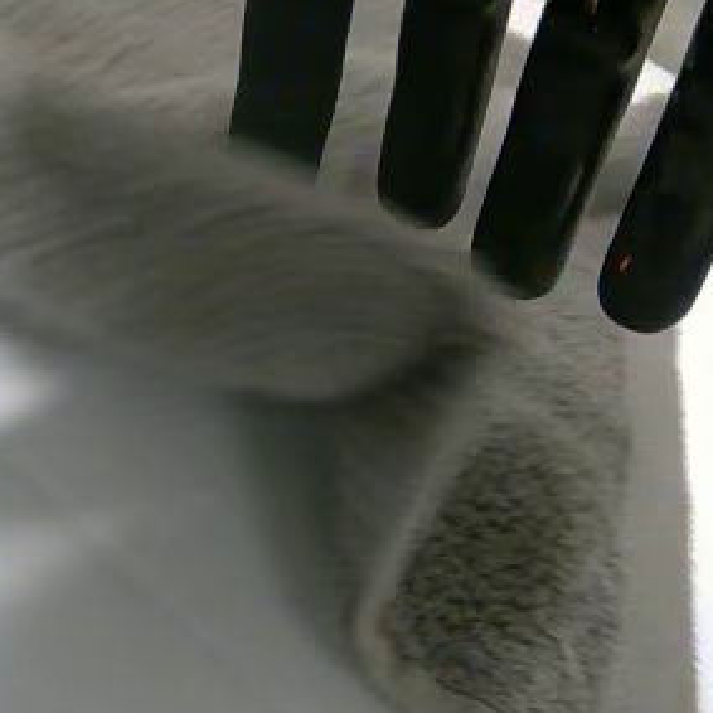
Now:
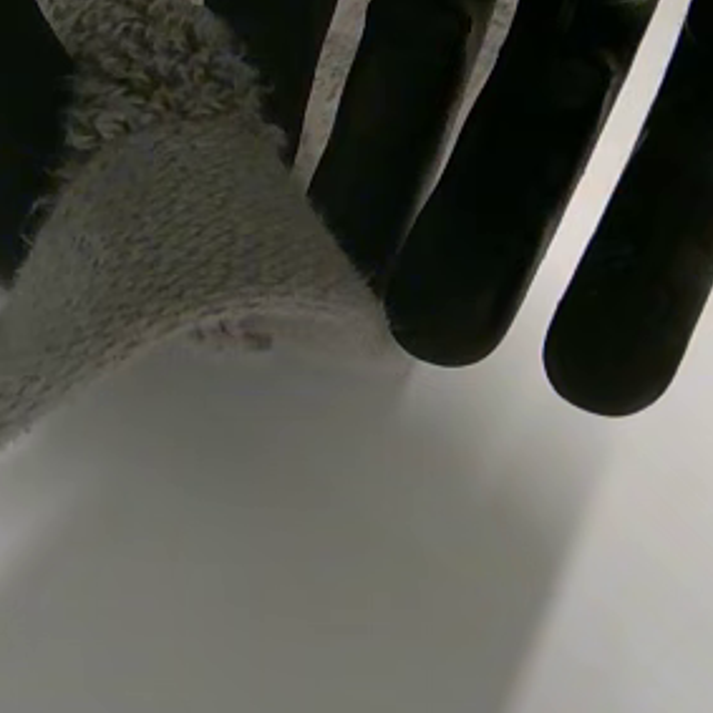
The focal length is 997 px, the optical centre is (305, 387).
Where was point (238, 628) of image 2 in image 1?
out of view
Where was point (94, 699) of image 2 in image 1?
out of view
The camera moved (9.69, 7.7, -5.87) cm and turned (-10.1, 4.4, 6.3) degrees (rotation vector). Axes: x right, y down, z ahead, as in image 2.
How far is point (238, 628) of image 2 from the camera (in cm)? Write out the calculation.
Same point in image 1: out of view, so can't triangulate
Estimated depth: about 15.6 cm
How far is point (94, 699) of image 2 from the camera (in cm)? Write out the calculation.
Same point in image 1: out of view, so can't triangulate
Estimated depth: about 14.0 cm
